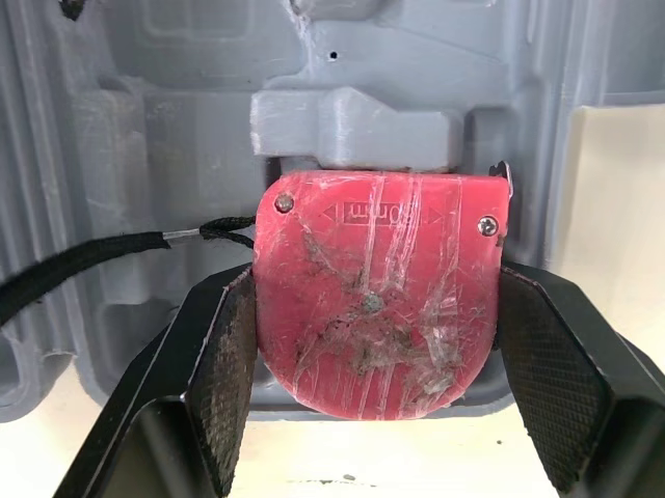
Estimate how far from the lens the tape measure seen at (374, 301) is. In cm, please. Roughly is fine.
9 centimetres
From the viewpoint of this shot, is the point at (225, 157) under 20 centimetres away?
Yes
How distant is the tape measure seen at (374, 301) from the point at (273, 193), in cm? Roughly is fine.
3 centimetres
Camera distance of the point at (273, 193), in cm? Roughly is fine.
9 centimetres
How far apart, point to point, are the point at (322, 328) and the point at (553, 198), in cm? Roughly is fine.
6 centimetres
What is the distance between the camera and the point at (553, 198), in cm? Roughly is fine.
9 centimetres
